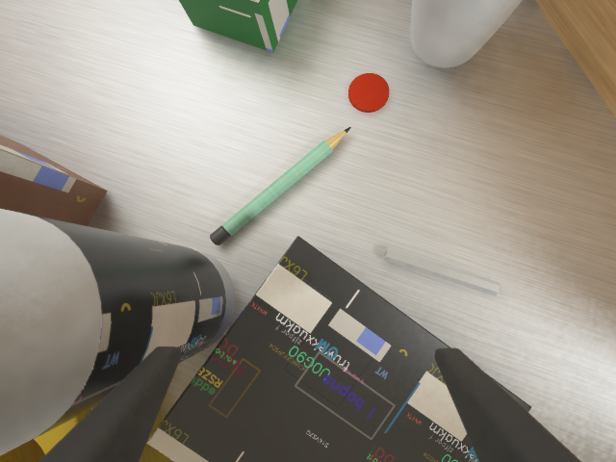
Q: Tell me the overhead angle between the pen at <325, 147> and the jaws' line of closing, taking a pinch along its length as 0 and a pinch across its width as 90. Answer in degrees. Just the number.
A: 40
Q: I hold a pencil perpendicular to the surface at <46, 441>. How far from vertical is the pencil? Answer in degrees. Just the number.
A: 0
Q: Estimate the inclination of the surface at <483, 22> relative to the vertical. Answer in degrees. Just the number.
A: 6
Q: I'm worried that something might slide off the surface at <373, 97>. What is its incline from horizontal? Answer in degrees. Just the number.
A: 0
